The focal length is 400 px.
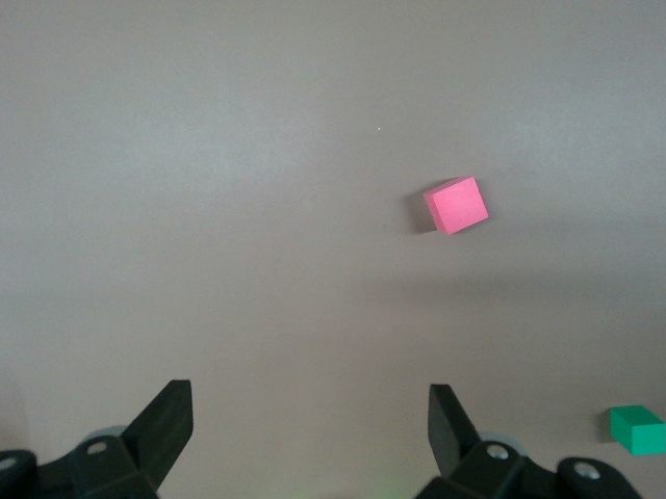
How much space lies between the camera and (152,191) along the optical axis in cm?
60.1

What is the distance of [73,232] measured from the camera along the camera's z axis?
0.616 meters

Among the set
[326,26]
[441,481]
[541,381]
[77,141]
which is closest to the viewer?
[441,481]

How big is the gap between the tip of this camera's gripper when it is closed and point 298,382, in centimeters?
50.8

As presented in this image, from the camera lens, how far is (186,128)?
0.583 meters

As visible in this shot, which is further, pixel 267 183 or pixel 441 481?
pixel 267 183

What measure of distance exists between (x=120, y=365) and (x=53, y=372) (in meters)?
0.114

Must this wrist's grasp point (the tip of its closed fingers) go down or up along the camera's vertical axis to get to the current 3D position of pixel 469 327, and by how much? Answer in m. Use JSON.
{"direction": "down", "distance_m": 0.053}

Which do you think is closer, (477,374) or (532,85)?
(532,85)

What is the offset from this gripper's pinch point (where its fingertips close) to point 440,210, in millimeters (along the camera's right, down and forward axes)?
(149, -120, 371)

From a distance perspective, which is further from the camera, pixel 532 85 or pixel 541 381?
pixel 541 381

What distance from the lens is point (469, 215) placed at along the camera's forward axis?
21.07 inches

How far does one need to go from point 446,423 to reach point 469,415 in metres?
0.593

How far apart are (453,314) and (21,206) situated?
682 mm

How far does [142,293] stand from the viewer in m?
0.630

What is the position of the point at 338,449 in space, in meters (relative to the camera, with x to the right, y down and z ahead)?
(0.004, 0.325, 0.666)

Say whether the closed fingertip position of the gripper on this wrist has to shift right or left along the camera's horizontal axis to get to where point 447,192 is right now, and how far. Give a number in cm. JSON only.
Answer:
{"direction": "right", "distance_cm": 15.7}

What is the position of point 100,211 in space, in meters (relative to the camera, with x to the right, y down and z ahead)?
(-0.359, -0.065, 0.609)

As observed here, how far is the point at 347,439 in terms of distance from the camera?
66.3 cm

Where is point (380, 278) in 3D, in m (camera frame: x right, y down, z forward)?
(0.067, 0.037, 0.614)

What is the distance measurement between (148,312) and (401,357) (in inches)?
15.98

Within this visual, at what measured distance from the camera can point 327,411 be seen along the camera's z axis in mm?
655

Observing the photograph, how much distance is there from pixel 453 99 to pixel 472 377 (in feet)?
1.394

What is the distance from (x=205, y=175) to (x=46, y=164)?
0.794 ft

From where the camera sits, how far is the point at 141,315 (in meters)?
0.637

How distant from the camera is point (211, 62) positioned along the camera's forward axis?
0.566 meters

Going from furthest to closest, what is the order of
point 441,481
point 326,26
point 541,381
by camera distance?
point 541,381
point 326,26
point 441,481
